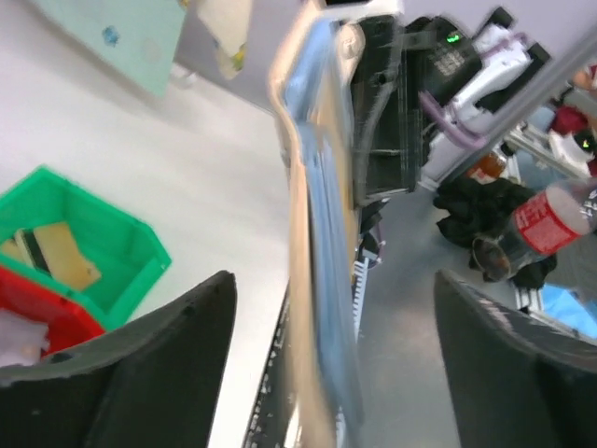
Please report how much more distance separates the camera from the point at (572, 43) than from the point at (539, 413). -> approximately 60.3 cm
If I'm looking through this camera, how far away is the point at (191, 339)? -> approximately 10.5 cm
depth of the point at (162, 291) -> approximately 55.4 cm
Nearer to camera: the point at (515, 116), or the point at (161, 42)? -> the point at (161, 42)
